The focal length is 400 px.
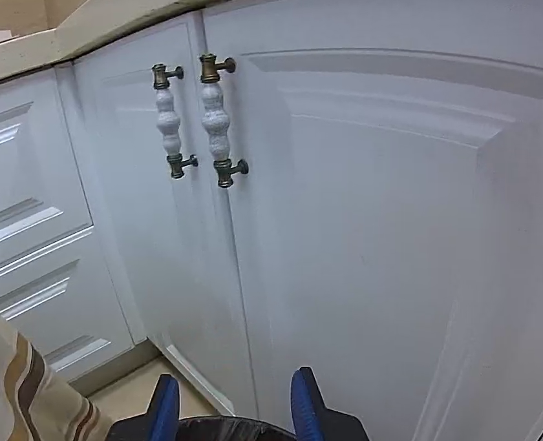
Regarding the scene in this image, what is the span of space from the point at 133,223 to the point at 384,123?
0.505 metres

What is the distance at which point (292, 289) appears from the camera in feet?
1.218

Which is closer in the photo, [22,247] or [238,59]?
[238,59]

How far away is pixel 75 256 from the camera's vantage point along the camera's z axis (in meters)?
0.698

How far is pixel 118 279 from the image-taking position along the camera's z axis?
2.547ft

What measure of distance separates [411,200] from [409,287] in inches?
2.53

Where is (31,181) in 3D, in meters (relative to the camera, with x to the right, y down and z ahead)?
(-0.413, -0.084, 0.603)

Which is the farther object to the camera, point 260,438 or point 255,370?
point 255,370

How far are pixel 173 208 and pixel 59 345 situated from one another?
467 millimetres

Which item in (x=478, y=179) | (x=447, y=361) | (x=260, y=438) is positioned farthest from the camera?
(x=260, y=438)

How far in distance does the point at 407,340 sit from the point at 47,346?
714mm

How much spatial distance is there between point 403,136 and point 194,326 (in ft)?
1.568

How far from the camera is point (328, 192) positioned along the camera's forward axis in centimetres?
29.5

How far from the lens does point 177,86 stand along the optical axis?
0.373 meters

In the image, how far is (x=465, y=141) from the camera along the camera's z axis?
0.656ft

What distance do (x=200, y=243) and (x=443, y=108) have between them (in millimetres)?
339

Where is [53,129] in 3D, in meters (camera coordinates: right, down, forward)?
(-0.371, -0.174, 0.608)

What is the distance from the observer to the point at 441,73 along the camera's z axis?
0.638 feet

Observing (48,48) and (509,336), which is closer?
(509,336)

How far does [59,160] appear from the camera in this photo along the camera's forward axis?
632mm

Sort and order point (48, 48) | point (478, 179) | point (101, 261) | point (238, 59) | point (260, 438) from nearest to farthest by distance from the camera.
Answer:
point (478, 179)
point (238, 59)
point (260, 438)
point (48, 48)
point (101, 261)

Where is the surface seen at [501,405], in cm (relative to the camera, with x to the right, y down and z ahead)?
(16.8, 12.1, 22.5)

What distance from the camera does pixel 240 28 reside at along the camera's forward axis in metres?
0.294
